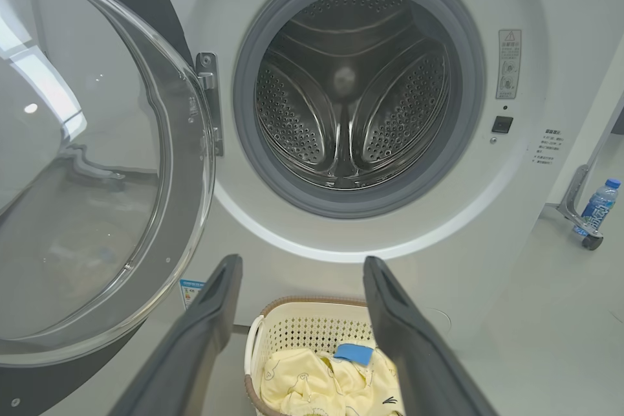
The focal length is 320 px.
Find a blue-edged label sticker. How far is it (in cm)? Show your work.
Position in the image: (355, 353)
Opposite edges: (337, 348), (370, 357)
Apparent size = sqrt((370 - 337)^2 + (357 - 348)^2) = 34 px
Real size: about 6.0 cm
Distance from the camera = focal length * real size / apparent size = 320 * 6.0 / 34 = 56.5 cm
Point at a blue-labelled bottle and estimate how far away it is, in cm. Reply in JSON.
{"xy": [602, 201], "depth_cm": 103.3}
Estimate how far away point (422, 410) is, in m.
0.063
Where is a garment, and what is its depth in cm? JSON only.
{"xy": [329, 390], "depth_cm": 51.0}
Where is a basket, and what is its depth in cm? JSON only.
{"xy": [303, 322], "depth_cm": 58.3}
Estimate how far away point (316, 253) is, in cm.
54.3
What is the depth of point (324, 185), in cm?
52.1
